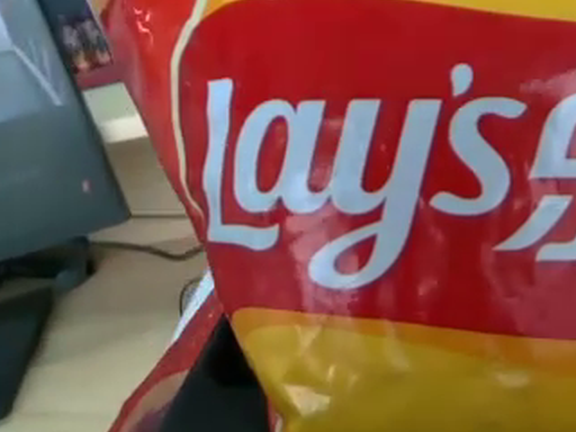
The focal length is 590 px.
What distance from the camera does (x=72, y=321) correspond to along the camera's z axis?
0.644 m

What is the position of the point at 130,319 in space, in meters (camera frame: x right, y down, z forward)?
(-0.149, 0.101, 0.611)

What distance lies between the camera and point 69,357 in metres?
0.583

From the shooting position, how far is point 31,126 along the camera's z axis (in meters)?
0.513

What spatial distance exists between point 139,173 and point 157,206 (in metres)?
0.044

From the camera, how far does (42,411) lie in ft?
1.717

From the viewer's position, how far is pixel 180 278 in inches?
25.56

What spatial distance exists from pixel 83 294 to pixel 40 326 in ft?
0.200

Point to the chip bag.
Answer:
(431, 215)

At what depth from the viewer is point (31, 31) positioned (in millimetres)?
501

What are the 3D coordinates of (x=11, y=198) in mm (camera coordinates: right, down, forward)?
(-218, -13, 522)

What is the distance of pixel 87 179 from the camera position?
520 millimetres

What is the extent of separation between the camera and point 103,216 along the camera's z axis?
0.527 metres
